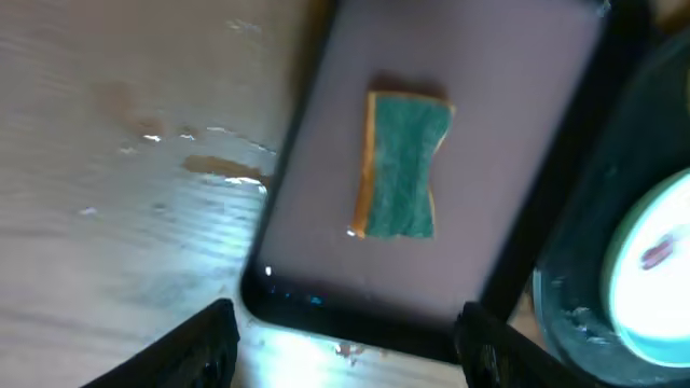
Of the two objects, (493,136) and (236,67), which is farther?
(493,136)

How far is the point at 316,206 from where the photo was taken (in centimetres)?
24.3

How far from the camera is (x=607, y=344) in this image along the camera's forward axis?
30.4 centimetres

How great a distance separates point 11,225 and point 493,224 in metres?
0.328

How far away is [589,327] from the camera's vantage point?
0.298 meters

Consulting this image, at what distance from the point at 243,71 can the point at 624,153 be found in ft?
0.928

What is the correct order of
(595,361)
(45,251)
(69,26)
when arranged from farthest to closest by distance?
(595,361), (45,251), (69,26)

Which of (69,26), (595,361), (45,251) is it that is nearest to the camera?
(69,26)

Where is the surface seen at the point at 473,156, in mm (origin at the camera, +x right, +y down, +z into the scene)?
(89, -27, 248)

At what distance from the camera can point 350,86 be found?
22.5 cm

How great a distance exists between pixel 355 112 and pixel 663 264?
0.291 meters

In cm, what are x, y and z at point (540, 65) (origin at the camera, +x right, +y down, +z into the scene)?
(13.2, -8.8, 23.8)

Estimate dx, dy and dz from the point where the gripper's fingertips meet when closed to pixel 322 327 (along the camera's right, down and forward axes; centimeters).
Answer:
(-1.6, 5.8, 14.6)

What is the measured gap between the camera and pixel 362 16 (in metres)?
0.215

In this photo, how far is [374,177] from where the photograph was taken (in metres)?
0.224

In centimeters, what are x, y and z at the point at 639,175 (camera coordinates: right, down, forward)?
(22.7, -1.5, 26.9)

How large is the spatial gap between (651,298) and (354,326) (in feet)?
0.852

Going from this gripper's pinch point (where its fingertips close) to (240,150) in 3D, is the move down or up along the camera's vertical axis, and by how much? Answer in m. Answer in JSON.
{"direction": "up", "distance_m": 0.063}

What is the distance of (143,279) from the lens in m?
0.243

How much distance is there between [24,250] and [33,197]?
0.038 m

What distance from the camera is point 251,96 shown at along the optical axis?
222mm

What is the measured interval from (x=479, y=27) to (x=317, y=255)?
189 millimetres

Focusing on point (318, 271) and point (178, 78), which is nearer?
point (178, 78)

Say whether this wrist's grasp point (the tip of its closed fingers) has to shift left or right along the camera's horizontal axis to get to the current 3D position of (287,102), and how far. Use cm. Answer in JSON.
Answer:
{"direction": "left", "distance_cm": 3.8}

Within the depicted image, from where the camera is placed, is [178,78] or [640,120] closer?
[178,78]

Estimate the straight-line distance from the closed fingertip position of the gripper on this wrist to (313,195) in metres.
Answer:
0.151

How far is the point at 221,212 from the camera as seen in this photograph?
238 millimetres
